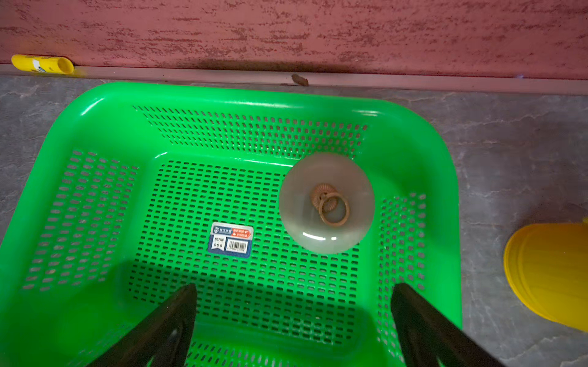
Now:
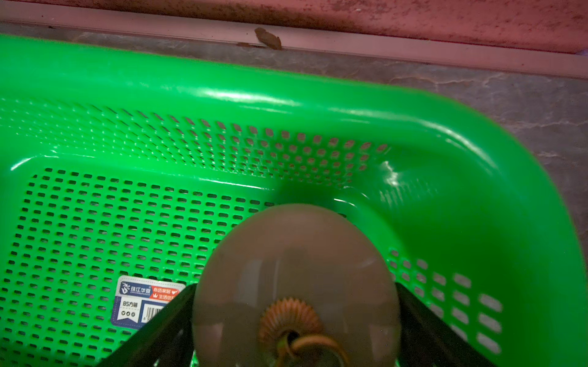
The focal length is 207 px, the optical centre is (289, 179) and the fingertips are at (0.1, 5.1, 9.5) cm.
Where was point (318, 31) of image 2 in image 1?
[331, 73]
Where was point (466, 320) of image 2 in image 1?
[414, 211]
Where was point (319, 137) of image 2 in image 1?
[329, 123]
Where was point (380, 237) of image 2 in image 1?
[384, 189]
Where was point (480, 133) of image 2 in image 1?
[406, 116]
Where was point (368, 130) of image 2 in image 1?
[354, 117]
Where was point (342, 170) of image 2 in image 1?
[347, 146]
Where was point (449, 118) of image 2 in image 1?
[392, 110]
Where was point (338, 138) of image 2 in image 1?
[340, 123]
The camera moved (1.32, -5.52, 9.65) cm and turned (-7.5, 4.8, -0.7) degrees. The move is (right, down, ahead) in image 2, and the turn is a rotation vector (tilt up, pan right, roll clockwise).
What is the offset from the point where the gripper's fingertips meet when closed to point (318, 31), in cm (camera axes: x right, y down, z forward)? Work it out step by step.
Same point in image 1: (331, 73)
Lens distortion: small
Without the rotation = (331, 73) rotated by (7.5, -4.8, 0.7) degrees = (317, 38)
Disparity in y = 38 - 31 = 7 px, too small to triangulate
Depth: about 20.5 cm
Right of the camera: about 2.8 cm
Down from the camera: about -13.8 cm
Offset = (right, down, depth) - fingertips = (2.8, -13.8, 20.5) - (0.1, 5.1, 9.5) = (2.7, -18.9, 11.0) cm
Between the fingers? no
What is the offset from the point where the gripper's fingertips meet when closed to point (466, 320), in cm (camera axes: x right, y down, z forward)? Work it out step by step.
Same point in image 1: (414, 211)
Lens distortion: small
Without the rotation = (414, 211) rotated by (7.5, -4.8, 0.7) degrees = (390, 184)
Disparity in y = 184 - 320 = -136 px
Pixels from centre = 184 - 179 = 5 px
Depth = (focal length * move down - pixels from centre * move ahead) / disparity = (207 * (-5.52) - 5 * 9.65) / (-136) = (-1142.64 - 48.25) / (-136) = -1190.89 / (-136) = 8.8 cm
Right of the camera: about 7.5 cm
Down from the camera: about 5.6 cm
Offset = (right, down, depth) - fingertips = (7.5, 5.6, 8.8) - (0.1, 5.1, 9.5) = (7.4, 0.5, -0.7) cm
Between the fingers? no
